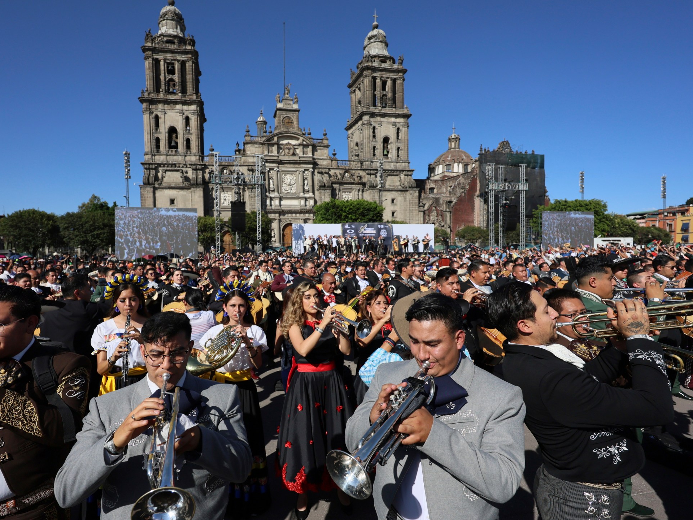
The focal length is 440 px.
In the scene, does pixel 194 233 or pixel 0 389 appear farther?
pixel 194 233

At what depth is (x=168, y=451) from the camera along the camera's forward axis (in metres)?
1.70

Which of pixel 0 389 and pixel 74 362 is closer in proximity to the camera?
pixel 0 389

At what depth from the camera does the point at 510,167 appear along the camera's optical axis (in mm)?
67795

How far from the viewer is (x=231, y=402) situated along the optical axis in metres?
2.21

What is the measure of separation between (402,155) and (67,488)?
70.3 meters

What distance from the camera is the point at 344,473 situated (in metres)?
1.72

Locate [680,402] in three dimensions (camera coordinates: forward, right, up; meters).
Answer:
(6.88, 4.86, -2.08)

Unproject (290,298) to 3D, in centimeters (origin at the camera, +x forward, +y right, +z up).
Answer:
(437, -57, -38)

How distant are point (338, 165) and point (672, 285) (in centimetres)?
6479

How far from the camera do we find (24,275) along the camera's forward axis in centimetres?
791

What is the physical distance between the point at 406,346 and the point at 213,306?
3.79 m

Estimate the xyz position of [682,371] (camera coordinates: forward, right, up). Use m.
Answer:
(3.02, 2.15, -0.71)

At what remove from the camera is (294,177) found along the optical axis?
6500cm

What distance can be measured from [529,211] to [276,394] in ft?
225

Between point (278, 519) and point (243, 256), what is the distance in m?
24.2

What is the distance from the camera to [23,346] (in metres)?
2.38

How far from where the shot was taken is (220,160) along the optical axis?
63663mm

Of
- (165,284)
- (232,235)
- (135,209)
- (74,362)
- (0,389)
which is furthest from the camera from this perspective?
(232,235)

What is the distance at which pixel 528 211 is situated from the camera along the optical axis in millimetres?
68668

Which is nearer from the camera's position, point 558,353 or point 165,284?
point 558,353

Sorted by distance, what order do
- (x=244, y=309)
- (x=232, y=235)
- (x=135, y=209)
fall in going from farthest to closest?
(x=232, y=235)
(x=135, y=209)
(x=244, y=309)

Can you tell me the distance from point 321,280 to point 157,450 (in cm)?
863
